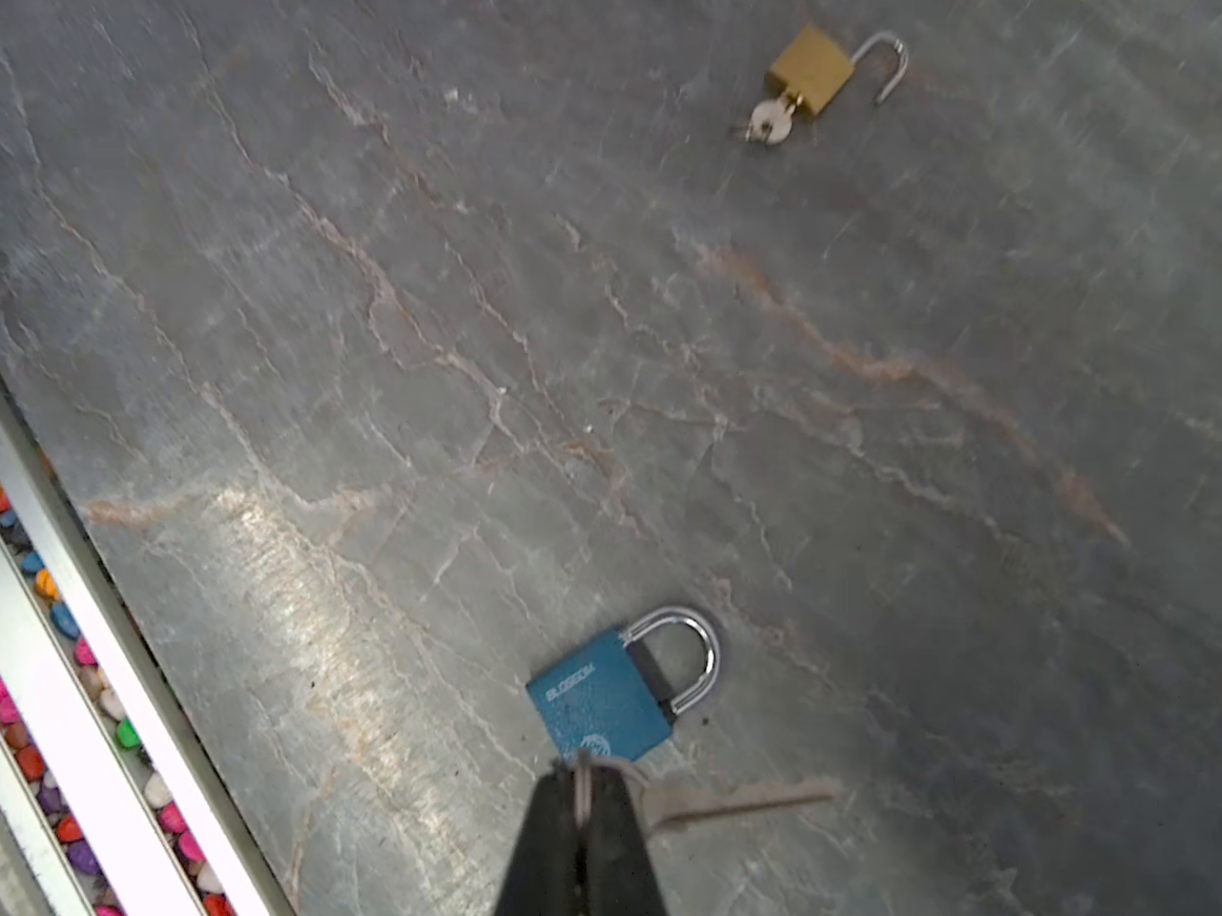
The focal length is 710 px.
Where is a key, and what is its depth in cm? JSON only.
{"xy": [744, 798], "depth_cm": 23.7}
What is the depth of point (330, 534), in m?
0.25
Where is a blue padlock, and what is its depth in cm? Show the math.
Location: (607, 694)
Endpoints: (551, 741), (717, 631)
Span in pixels = sqrt((717 - 551)**2 + (741 - 631)**2) = 199 px
Real span ~ 6.4 cm
Depth = focal length * real span / span in pixels = 710 * 6.4 / 199 = 22.8 cm
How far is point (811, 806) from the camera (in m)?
0.24
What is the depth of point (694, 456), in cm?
25.5
